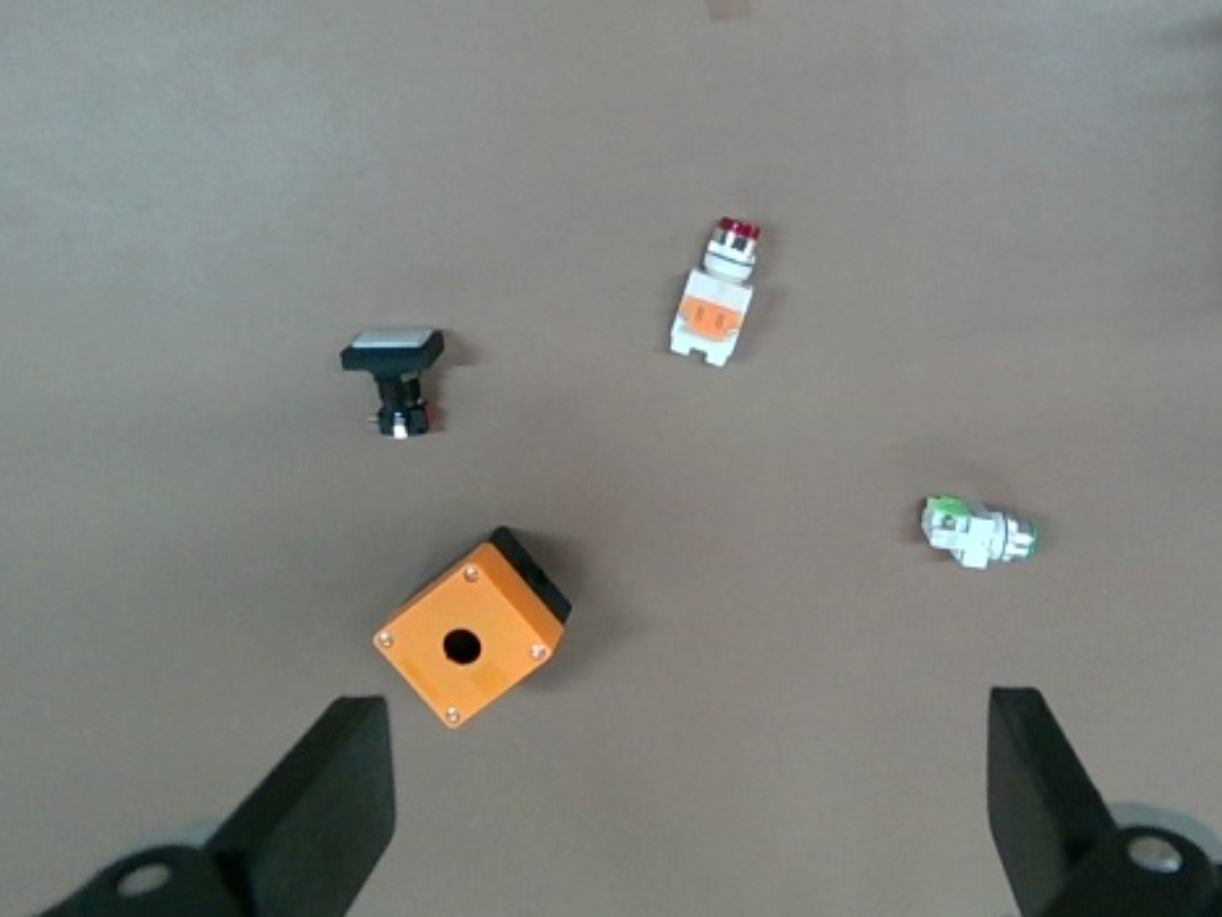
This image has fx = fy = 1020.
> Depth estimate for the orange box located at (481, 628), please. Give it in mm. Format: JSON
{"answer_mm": 565}
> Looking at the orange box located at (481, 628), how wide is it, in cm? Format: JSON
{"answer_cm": 9.4}
